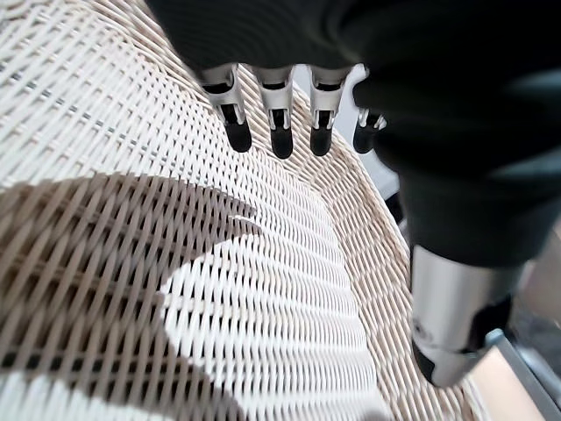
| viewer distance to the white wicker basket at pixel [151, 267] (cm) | 12.4 |
